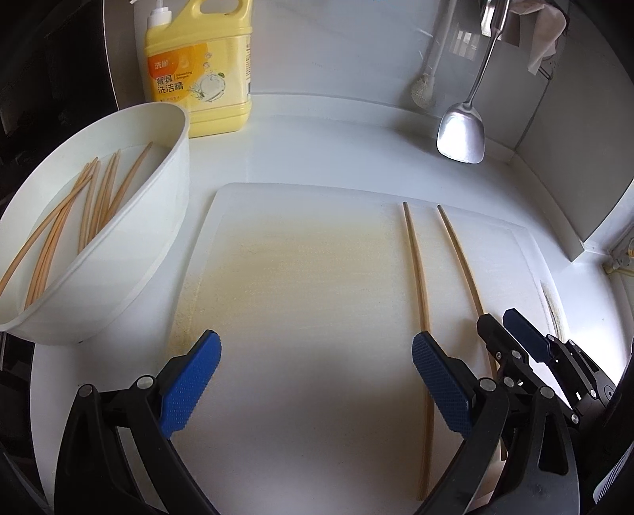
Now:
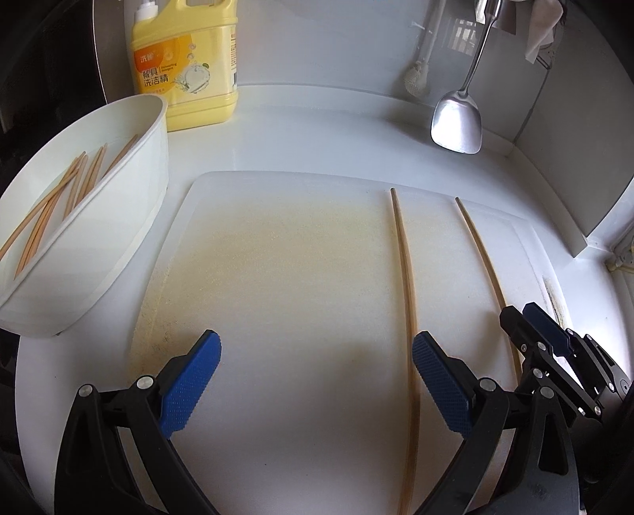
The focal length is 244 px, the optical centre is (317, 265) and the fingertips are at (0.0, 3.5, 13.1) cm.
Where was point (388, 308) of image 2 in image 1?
[402, 313]
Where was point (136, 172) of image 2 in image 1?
[166, 185]
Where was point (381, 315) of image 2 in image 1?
[397, 320]
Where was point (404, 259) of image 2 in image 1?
[417, 269]
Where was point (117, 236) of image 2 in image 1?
[147, 247]
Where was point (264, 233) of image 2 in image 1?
[290, 246]
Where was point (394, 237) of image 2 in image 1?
[407, 249]
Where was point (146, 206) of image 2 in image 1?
[173, 217]
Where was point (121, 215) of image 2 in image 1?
[152, 227]
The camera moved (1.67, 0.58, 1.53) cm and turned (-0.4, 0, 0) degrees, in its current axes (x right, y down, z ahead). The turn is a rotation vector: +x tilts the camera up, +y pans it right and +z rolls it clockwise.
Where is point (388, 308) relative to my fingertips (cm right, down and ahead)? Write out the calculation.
In image 1: (402, 313)
Lens distortion: too large to triangulate
Depth by eye ≈ 14.0 cm
Right of the camera = (x − centre x) × depth / focal length = (388 − 317) × 14.0 / 244 = 4.1 cm
Down from the camera = (y − centre y) × depth / focal length = (308 − 265) × 14.0 / 244 = 2.5 cm
From the fingertips = (right, down, depth) − fingertips = (4.1, 2.5, 14.0) − (0.0, 3.5, 13.1) = (4.1, -1.0, 0.9) cm
Would closing now pinch that exact spot? maybe
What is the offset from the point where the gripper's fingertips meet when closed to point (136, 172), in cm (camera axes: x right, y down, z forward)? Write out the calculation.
In image 1: (166, 185)
Lens distortion: too large to triangulate
Depth by eye ≈ 11.3 cm
Right of the camera ≈ -11.3 cm
Down from the camera ≈ -5.8 cm
From the fingertips = (right, down, depth) − fingertips = (-11.3, -5.8, 11.3) − (0.0, 3.5, 13.1) = (-11.3, -9.3, -1.8) cm
Would closing now pinch that exact spot? no
